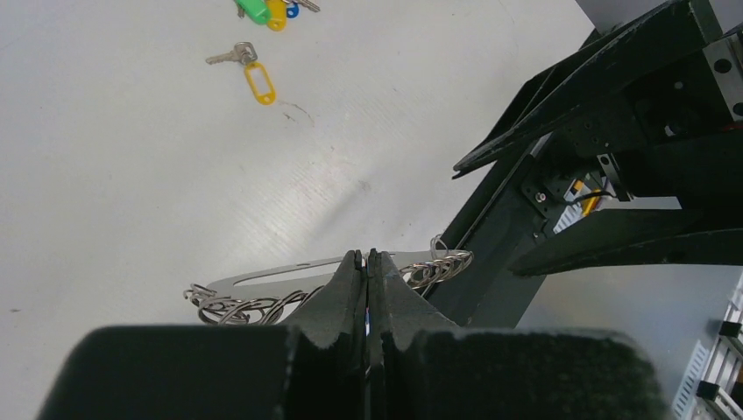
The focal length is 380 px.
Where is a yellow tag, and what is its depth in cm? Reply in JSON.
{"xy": [261, 85], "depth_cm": 42.0}
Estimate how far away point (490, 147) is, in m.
0.21
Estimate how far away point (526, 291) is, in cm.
53.0
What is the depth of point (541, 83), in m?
0.23
